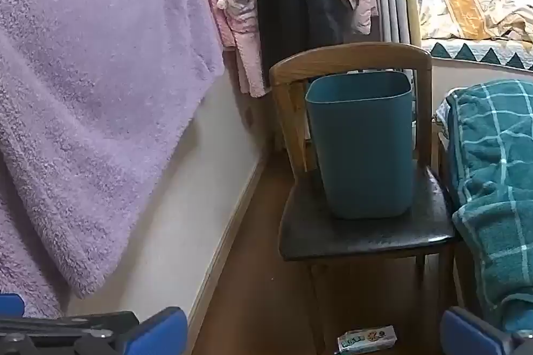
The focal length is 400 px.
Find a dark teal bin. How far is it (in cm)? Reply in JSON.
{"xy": [359, 114], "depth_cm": 74.5}
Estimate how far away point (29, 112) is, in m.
0.437
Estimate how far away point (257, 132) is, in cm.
191.8
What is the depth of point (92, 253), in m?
0.536
